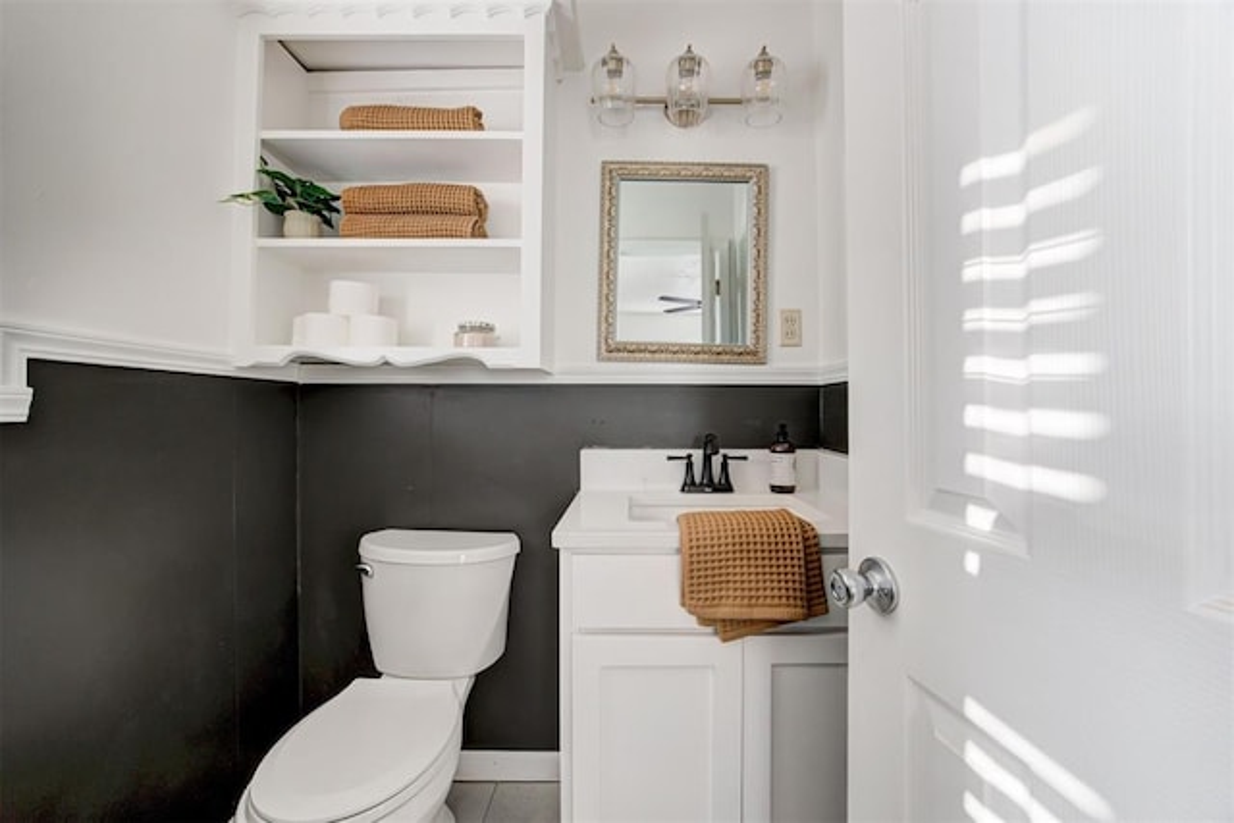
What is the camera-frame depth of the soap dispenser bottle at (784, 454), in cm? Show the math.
Edges: (782, 422), (782, 494)
Actual span across the line of sight ≈ 20.6 cm
Span in the image = 494 - 422 = 72 px
Focal length ≈ 580 px
Depth = focal length · actual span / span in the image = 580 · 20.6 / 72 = 165.9 cm
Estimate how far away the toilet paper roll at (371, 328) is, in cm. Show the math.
Edges: (349, 330), (398, 330)
Actual span across the line of sight ≈ 12.6 cm
Span in the image = 398 - 349 = 49 px
Depth = focal length · actual span / span in the image = 580 · 12.6 / 49 = 149.1 cm
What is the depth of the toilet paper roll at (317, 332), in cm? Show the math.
Edges: (292, 329), (349, 329)
Actual span across the line of sight ≈ 14.7 cm
Span in the image = 349 - 292 = 57 px
Depth = focal length · actual span / span in the image = 580 · 14.7 / 57 = 149.6 cm
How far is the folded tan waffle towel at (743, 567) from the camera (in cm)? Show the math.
Edges: (680, 576), (825, 577)
Actual span across the line of sight ≈ 29.3 cm
Span in the image = √((825 - 680)² + (577 - 576)²) = 145 px
Depth = focal length · actual span / span in the image = 580 · 29.3 / 145 = 117.2 cm
